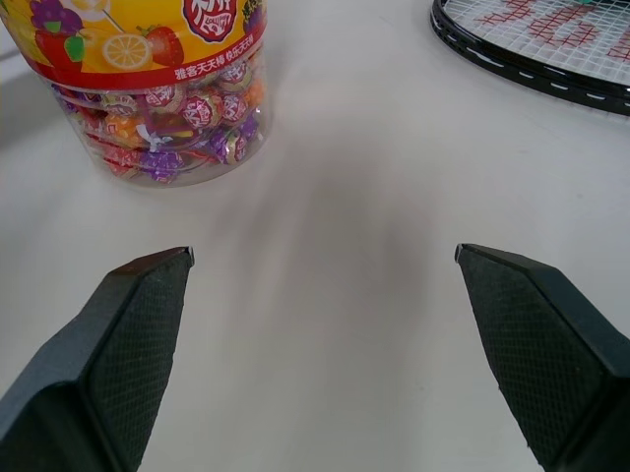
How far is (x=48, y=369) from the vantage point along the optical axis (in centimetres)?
5.6

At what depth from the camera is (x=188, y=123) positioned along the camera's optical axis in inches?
7.42

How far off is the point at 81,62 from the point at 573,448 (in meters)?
0.20

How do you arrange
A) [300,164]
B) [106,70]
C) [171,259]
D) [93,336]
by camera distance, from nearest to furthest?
[93,336] < [171,259] < [106,70] < [300,164]

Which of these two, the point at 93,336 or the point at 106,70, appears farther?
the point at 106,70

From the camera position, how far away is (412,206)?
0.20 m

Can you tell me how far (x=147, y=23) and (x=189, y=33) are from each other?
1.7cm

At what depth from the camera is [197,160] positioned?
20.6cm

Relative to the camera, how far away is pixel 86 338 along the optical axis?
0.06 meters

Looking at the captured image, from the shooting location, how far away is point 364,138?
0.780 ft

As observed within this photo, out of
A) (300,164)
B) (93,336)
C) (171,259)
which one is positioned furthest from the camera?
(300,164)

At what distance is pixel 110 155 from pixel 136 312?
0.15m

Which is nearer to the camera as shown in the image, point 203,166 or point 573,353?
point 573,353

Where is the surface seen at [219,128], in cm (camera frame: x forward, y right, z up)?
(19.9, -4.6, 5.4)

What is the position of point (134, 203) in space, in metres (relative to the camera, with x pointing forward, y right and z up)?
(0.208, -0.094, 0.017)

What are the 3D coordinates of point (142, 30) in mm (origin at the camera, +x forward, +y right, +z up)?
(150, -65, 80)

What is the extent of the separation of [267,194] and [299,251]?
43 millimetres

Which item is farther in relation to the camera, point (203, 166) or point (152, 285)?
point (203, 166)

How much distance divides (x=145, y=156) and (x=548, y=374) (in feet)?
0.62

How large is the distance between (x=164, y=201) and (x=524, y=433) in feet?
0.62

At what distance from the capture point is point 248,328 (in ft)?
0.52

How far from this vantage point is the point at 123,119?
0.588ft

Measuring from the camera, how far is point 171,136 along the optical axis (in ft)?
0.62
